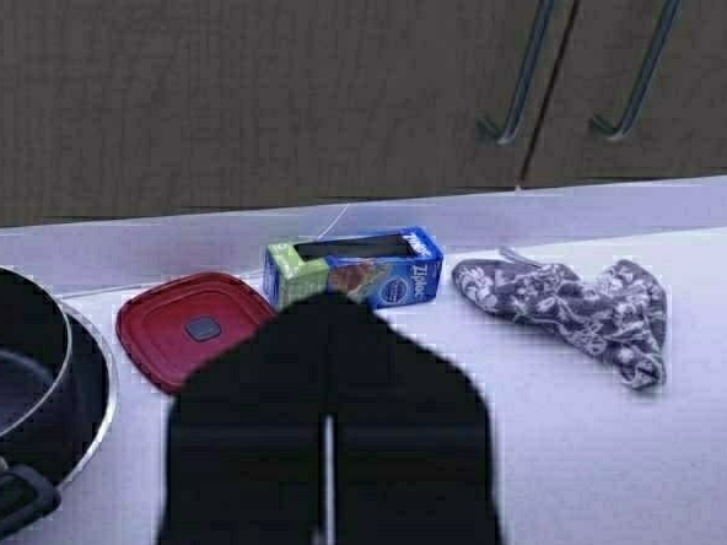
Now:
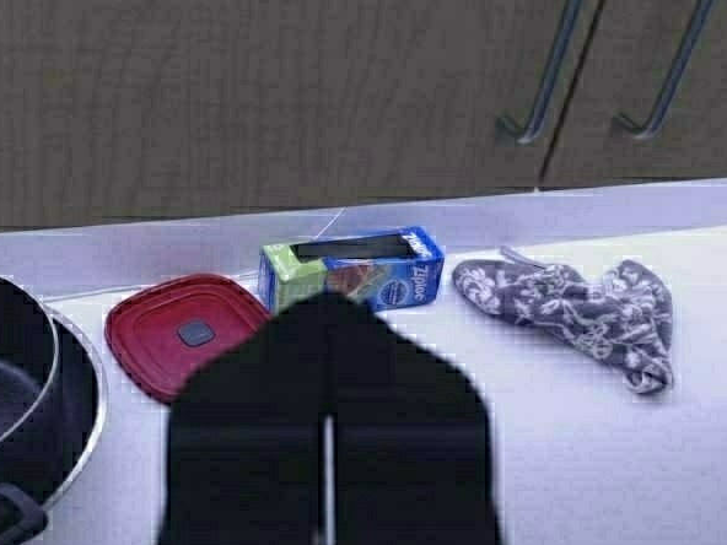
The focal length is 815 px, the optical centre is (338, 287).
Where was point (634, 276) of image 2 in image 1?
[630, 275]
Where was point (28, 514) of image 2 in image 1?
[42, 495]
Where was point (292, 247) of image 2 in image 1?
[296, 246]
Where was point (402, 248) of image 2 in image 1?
[402, 248]
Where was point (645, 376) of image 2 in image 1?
[638, 371]
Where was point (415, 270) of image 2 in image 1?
[415, 269]
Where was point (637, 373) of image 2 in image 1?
[631, 369]
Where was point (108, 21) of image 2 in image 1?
[115, 33]
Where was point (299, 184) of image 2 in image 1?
[293, 183]
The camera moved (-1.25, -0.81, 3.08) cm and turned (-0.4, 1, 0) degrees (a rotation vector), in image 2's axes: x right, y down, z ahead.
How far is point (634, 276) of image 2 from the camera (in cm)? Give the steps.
Same point in image 1: (630, 275)
Lens distortion: small
With the camera's turn undone = (630, 275) rotated by (0.4, -1, 0) degrees = (614, 269)
Shift in x = 614 − 634 = -20 px
Pixels from centre = 614 − 338 = 276 px
Depth = (focal length × move right − pixels from centre × move ahead) / shift = (815 × (-1.25) − 276 × 3.08) / (-20) = (-1018.75 − 850.08) / (-20) = -1868.83 / (-20) = 93.4 cm
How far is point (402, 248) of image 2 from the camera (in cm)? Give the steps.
Same point in image 1: (402, 248)
Lens distortion: small
With the camera's turn undone = (402, 248) rotated by (0.4, -1, 0) degrees = (388, 242)
Shift in x = 388 − 402 = -14 px
Pixels from centre = 388 − 338 = 50 px
Depth = (focal length × move right − pixels from centre × move ahead) / shift = (815 × (-1.25) − 50 × 3.08) / (-14) = (-1018.75 − 154) / (-14) = -1172.75 / (-14) = 83.8 cm
